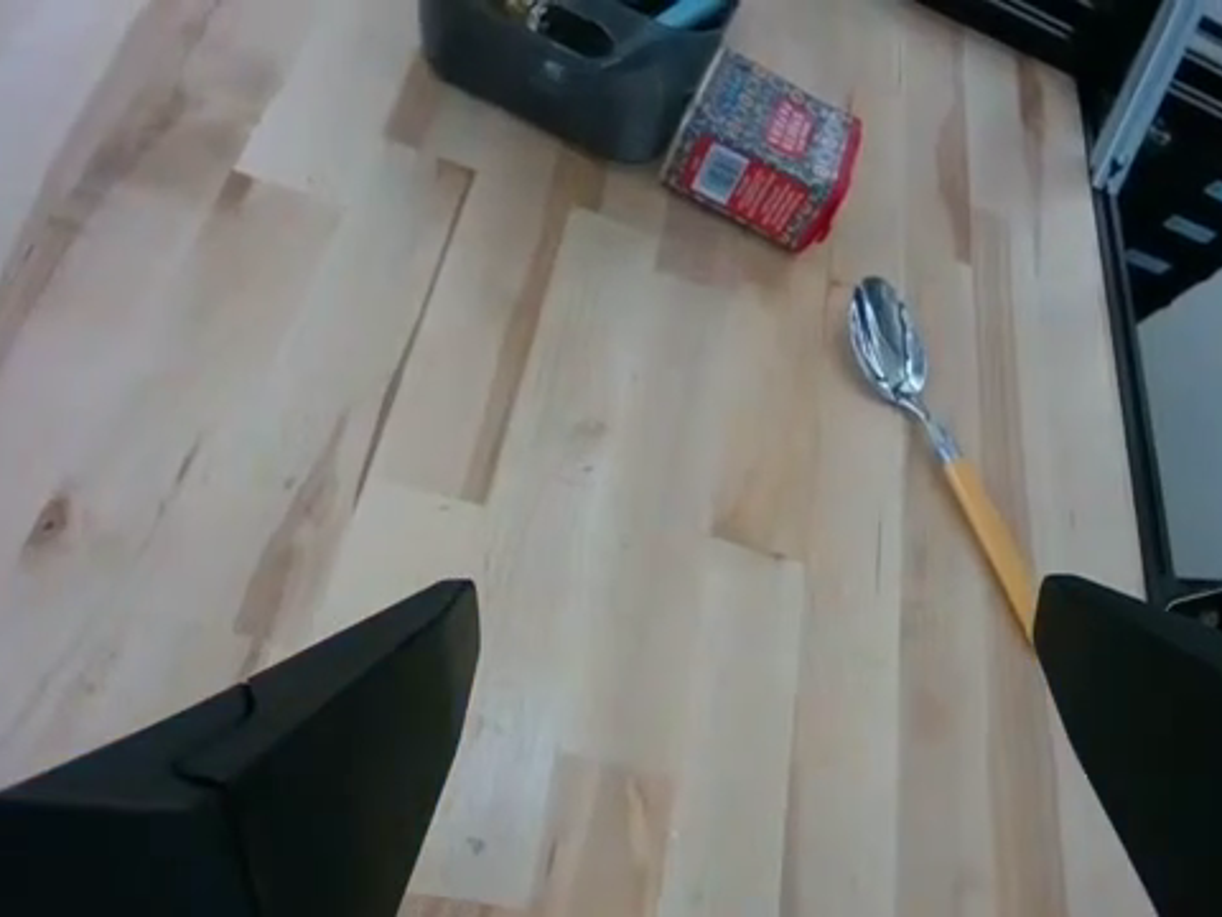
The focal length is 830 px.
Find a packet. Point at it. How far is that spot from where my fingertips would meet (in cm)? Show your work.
Where the fingertips would meet: at (763, 610), depth ≈ 11.0 cm
Packet: at (759, 149), depth ≈ 37.3 cm
Forward = object depth - fingertip depth = 37.3 - 11.0 = 26.3 cm
Right of the fingertips ≈ 2.3 cm
Down from the fingertips ≈ -16.2 cm
Distance = sqrt(forward^2 + right^2 + down^2) = sqrt(26.3^2 + 2.3^2 + (-16.2)^2) = 31.0 cm
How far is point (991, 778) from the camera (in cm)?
33.4
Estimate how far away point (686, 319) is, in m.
0.375
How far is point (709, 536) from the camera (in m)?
0.334
